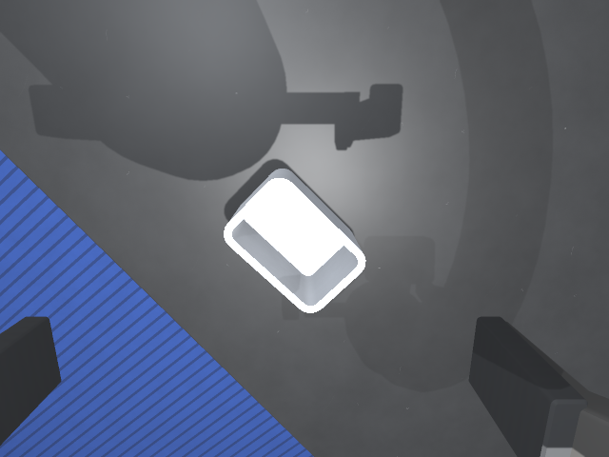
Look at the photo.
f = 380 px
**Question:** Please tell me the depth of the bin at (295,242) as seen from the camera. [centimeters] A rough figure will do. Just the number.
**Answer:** 39

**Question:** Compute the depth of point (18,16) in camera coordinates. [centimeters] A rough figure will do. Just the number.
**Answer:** 34

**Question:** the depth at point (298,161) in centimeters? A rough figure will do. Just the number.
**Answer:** 38

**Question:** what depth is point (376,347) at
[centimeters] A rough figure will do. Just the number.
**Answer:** 43

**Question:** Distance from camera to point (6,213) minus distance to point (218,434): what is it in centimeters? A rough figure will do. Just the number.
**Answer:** -21

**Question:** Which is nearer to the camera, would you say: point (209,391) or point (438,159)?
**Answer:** point (438,159)

